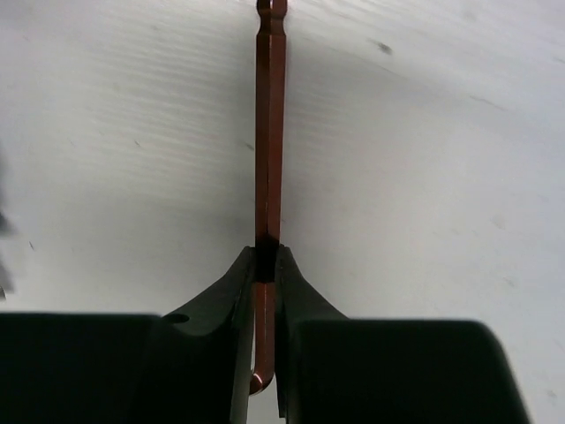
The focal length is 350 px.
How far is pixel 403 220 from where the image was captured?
0.160 metres

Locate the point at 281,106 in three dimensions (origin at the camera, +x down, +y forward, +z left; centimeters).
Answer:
(-4.2, 13.1, 0.1)

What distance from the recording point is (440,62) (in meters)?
0.128

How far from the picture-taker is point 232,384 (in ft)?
0.220

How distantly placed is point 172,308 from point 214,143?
3.65 inches

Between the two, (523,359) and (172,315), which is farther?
(523,359)

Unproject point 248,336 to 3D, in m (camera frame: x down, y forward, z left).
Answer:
(0.033, 0.097, 0.010)

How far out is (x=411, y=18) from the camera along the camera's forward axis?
0.120 meters

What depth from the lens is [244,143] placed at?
0.139 m

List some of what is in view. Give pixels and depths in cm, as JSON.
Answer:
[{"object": "reddish hex key", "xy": [271, 132], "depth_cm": 13.4}]

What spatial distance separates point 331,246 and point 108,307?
0.119m

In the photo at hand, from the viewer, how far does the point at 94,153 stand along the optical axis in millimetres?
138

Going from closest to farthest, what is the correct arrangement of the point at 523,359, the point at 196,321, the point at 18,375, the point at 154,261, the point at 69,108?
the point at 18,375 < the point at 196,321 < the point at 69,108 < the point at 154,261 < the point at 523,359

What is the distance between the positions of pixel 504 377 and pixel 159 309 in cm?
17.5

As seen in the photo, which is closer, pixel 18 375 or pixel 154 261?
pixel 18 375

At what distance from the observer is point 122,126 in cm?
13.3

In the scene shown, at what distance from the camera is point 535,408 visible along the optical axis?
0.244 metres

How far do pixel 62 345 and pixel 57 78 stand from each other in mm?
127
